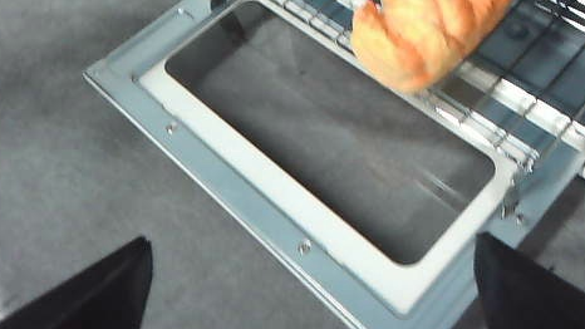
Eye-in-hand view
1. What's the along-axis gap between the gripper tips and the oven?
approx. 9.1 inches
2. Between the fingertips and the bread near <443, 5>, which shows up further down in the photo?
the fingertips
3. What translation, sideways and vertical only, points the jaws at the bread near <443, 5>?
2.7 inches right, then 0.7 inches up
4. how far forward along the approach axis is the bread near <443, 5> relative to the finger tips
approx. 7.7 inches
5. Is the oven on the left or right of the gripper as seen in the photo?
right
